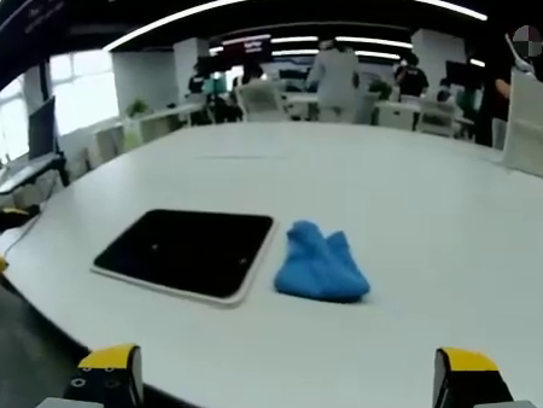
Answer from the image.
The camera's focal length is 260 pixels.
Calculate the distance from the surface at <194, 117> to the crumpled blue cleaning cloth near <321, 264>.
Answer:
460.9 centimetres
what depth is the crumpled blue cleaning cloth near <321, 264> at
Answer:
24.2 centimetres
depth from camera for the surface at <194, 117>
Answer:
430.3 centimetres
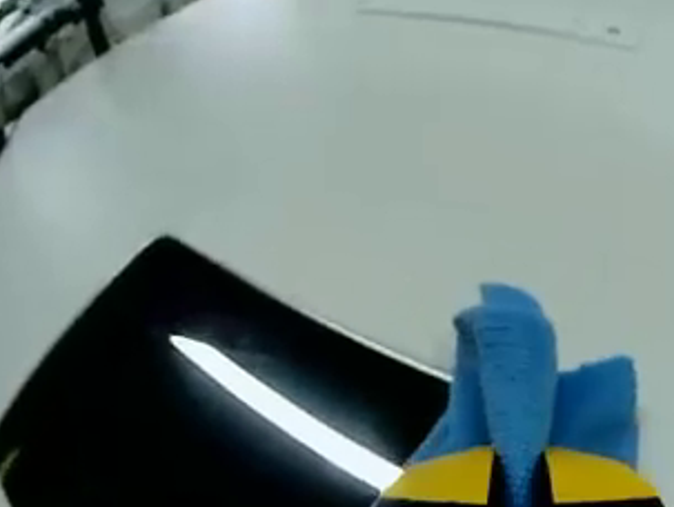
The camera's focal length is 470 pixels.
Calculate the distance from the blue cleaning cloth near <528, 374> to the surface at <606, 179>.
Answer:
13.9 centimetres
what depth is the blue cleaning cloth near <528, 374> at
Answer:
10.7 centimetres
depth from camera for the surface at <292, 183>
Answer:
25.2 centimetres
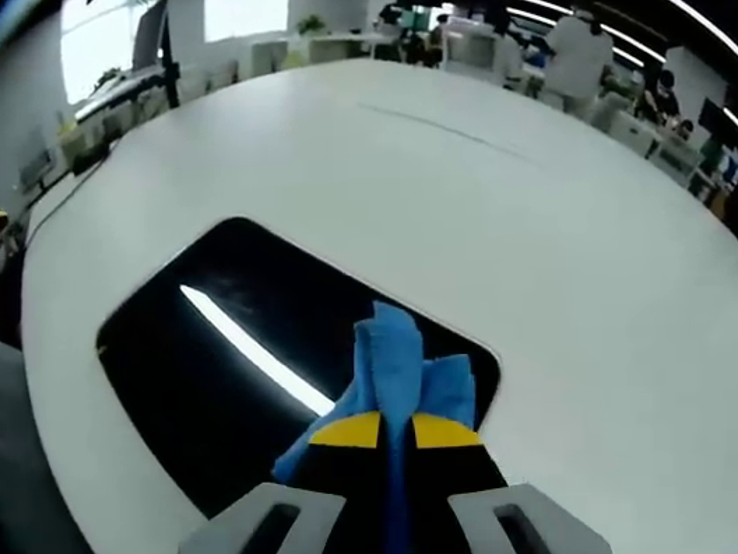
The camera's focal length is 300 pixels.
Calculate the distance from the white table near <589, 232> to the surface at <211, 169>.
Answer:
41.7 centimetres
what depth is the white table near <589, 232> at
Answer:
24.6 centimetres
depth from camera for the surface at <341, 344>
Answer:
15.1 centimetres
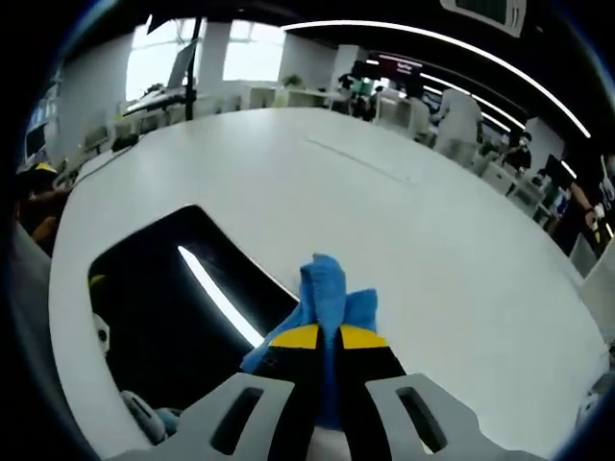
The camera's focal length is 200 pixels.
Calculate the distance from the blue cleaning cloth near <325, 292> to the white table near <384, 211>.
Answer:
18.4 centimetres
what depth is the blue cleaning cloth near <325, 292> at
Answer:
11.6 centimetres
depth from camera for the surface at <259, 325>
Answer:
12.2 centimetres
